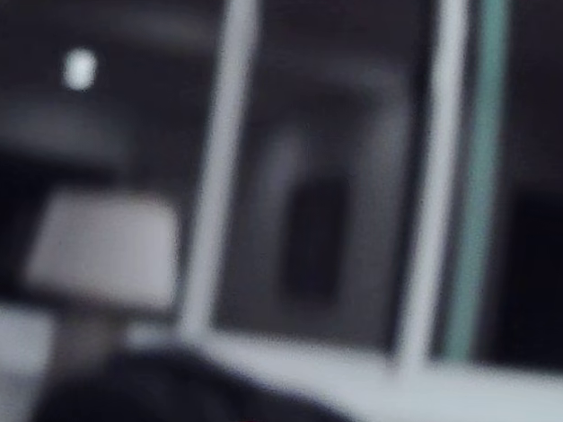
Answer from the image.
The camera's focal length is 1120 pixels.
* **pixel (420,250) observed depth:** 1.98 m
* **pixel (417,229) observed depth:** 1.99 m
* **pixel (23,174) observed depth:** 1.76 m
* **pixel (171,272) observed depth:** 1.52 m
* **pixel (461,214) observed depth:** 2.02 m
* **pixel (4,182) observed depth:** 1.75 m
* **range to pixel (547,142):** 2.09 m
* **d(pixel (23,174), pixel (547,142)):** 1.00 m
